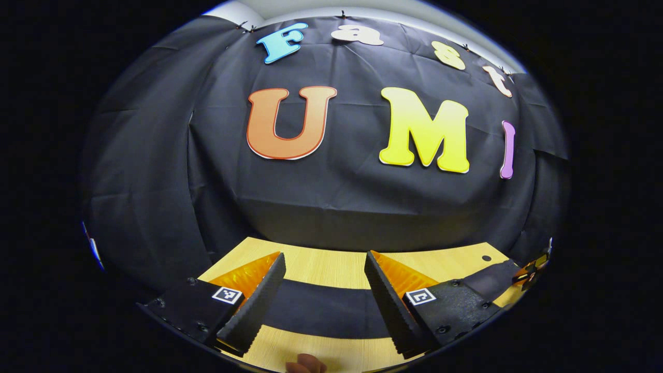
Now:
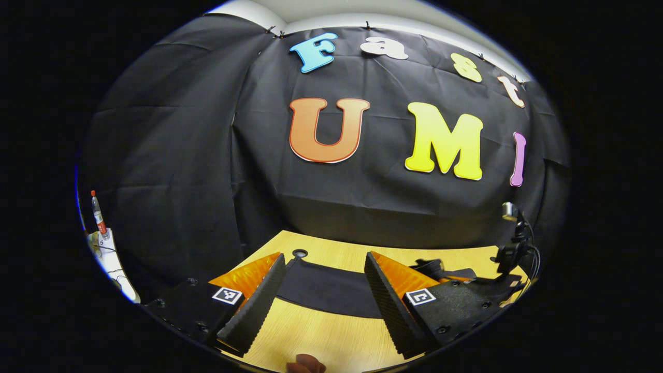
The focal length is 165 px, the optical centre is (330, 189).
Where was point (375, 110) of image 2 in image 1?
[343, 98]
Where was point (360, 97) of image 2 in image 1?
[326, 84]
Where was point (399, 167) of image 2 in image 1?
[372, 161]
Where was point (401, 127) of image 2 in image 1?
[373, 115]
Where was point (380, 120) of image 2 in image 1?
[350, 109]
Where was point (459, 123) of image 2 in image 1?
[441, 110]
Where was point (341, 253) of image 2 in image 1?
[311, 260]
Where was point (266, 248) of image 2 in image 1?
[230, 259]
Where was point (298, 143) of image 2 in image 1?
[256, 139]
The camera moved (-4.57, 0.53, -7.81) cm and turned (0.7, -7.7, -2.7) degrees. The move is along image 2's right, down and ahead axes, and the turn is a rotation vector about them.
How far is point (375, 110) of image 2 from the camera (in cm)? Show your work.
Match in image 1: (343, 98)
Lens distortion: too large to triangulate
Estimated depth ≈ 50.1 cm
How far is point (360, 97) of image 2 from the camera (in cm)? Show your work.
Match in image 1: (326, 84)
Lens distortion: too large to triangulate
Estimated depth ≈ 50.9 cm
